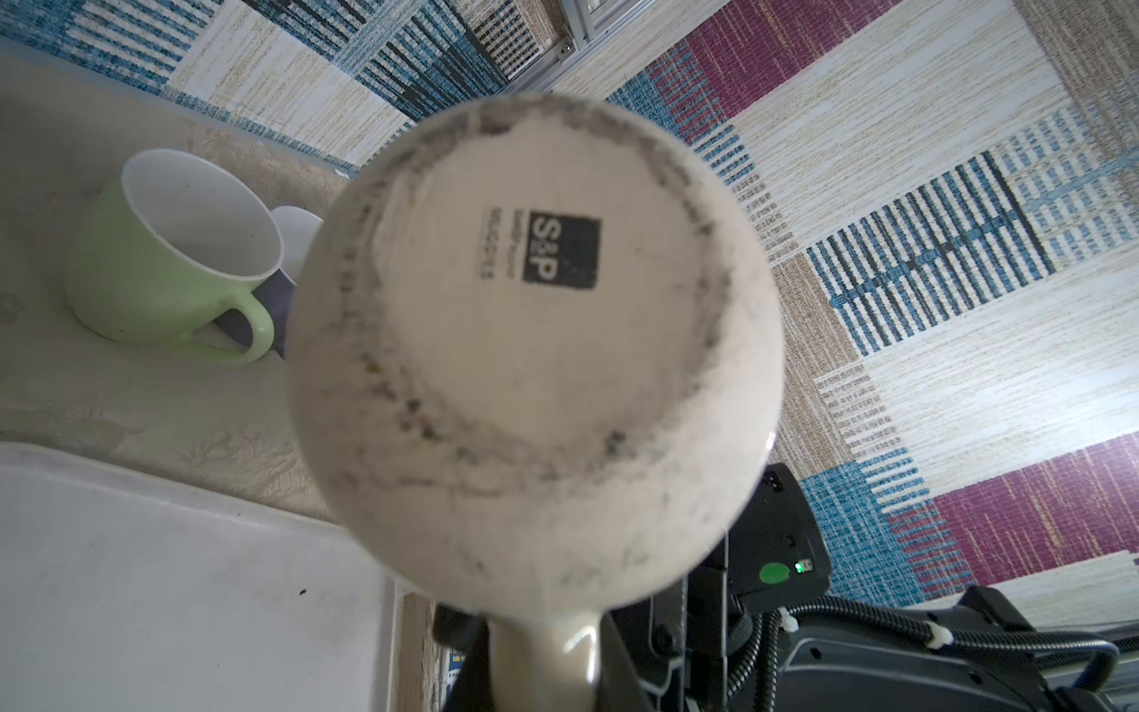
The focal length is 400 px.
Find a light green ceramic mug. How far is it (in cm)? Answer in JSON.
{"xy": [160, 277], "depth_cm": 22.2}
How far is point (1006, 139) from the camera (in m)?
0.48
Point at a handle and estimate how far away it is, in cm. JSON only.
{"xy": [239, 300], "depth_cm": 24.4}
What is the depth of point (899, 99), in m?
0.51
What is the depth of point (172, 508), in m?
0.24
